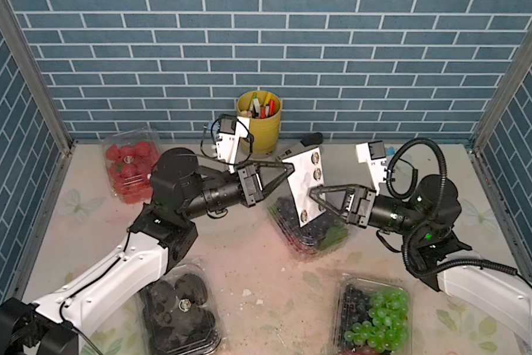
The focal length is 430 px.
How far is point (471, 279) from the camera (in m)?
0.585
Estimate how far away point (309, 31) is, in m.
1.010
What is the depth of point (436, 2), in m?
0.959
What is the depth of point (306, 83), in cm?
112.7
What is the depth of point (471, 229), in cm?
106.3
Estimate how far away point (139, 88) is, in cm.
114.2
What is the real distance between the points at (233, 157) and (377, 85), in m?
0.619
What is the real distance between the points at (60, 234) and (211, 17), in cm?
62.3
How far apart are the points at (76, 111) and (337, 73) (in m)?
0.709
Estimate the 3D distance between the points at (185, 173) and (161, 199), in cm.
5.9
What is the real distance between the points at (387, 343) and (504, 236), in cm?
47.1
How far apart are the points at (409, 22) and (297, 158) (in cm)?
51.2
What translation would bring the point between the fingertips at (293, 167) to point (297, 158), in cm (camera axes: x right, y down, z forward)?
0.8, -1.5, 0.7
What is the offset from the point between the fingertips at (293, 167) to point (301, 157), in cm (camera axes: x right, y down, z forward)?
1.6, -1.8, 1.0
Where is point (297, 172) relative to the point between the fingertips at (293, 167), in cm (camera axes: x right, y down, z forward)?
1.0, 0.7, 2.3
